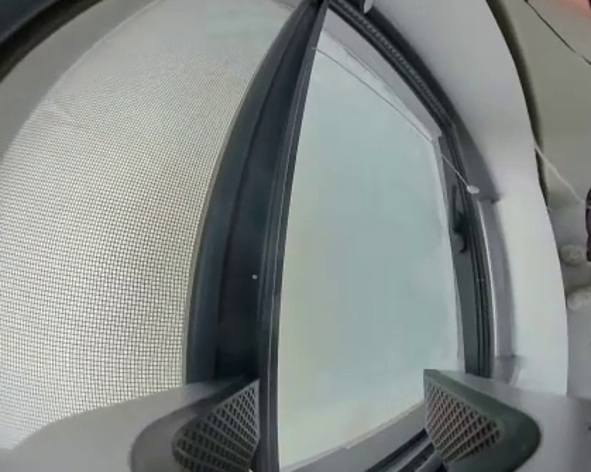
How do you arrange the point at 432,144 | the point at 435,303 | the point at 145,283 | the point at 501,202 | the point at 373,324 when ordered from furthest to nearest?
the point at 501,202 → the point at 432,144 → the point at 435,303 → the point at 373,324 → the point at 145,283

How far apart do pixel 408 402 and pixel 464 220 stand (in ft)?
1.578

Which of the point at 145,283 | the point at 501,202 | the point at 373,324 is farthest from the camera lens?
the point at 501,202

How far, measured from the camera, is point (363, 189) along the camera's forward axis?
1.055 ft

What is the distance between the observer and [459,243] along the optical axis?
44.3cm

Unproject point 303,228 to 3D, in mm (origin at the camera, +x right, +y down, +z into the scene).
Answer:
(9, -8, 237)

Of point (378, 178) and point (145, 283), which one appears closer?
point (145, 283)

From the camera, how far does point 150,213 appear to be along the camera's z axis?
0.160m

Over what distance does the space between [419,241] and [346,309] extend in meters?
0.250

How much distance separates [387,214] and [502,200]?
112.3 centimetres

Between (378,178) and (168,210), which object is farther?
(378,178)

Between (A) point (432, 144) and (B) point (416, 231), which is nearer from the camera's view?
(B) point (416, 231)

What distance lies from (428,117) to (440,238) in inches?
15.80

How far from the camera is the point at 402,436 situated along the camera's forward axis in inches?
7.11

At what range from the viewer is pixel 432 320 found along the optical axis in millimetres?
327

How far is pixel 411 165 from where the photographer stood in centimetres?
45.8

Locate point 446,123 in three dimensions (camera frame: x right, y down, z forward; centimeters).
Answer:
(47.1, -40.1, 57.1)

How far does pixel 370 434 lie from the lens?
183 mm

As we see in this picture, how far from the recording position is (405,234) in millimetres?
353

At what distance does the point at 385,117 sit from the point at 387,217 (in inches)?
11.59

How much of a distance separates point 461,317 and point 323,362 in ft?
1.412

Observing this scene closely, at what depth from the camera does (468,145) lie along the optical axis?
0.670 meters

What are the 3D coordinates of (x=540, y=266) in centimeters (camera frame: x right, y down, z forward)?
(116.2, 9.1, 60.1)
